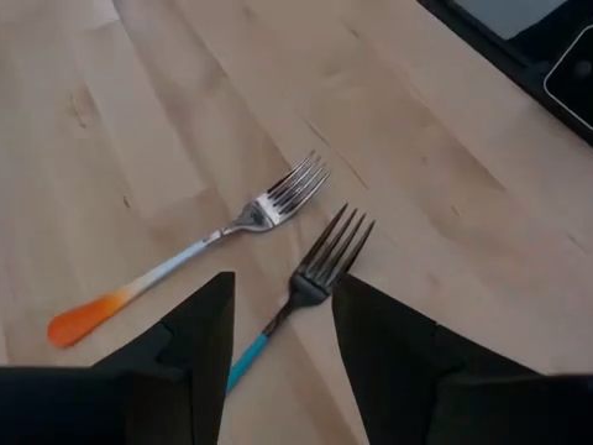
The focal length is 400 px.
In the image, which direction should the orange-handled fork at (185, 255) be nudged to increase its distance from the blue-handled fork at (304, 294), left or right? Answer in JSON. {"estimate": "left"}
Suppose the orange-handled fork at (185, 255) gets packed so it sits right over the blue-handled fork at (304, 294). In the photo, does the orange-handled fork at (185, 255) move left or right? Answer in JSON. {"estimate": "right"}
